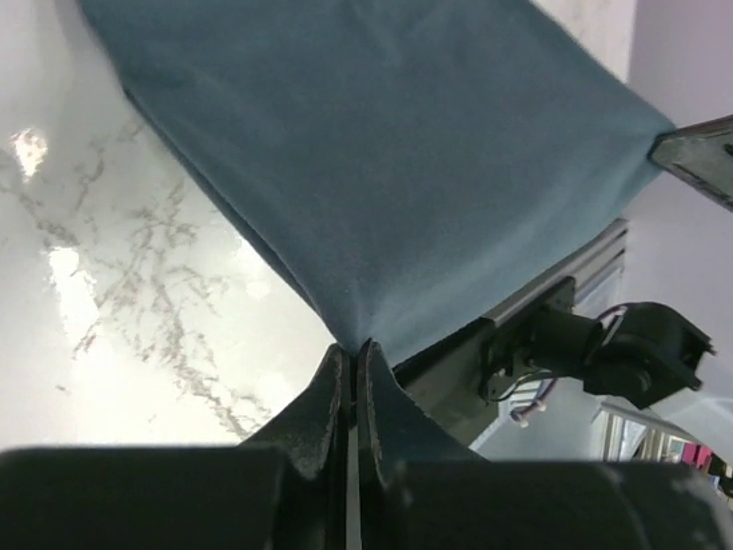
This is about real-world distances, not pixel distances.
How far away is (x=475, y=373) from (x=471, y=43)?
0.30 metres

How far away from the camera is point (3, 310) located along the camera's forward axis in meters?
0.19

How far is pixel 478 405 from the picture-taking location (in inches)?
19.61

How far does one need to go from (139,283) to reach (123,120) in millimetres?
67

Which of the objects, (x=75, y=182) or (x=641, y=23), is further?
(x=641, y=23)

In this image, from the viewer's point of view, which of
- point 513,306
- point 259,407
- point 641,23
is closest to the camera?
point 259,407

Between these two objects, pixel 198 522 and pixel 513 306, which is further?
pixel 513 306

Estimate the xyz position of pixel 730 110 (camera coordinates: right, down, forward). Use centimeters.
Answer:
(43.2, -19.5, 62.2)

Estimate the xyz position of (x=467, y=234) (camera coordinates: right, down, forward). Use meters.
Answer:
(0.037, -0.015, 0.192)

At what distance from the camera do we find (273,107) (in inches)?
8.34

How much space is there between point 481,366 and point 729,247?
0.43 meters

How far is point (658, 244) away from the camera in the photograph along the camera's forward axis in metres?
0.73

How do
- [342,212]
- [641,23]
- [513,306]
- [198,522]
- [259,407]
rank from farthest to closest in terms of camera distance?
1. [641,23]
2. [513,306]
3. [259,407]
4. [342,212]
5. [198,522]

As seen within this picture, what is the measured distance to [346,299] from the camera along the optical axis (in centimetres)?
15.0

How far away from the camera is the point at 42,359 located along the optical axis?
200 millimetres

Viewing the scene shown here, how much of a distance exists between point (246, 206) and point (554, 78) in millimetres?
184

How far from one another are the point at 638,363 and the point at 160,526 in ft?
1.60

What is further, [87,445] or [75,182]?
[87,445]

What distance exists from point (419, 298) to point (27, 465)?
0.14m

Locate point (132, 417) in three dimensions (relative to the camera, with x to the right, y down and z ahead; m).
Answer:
(-0.106, 0.065, 0.234)

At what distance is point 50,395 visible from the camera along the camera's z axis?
20.5cm

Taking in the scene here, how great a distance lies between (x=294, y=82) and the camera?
222mm

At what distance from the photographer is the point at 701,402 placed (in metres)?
0.43
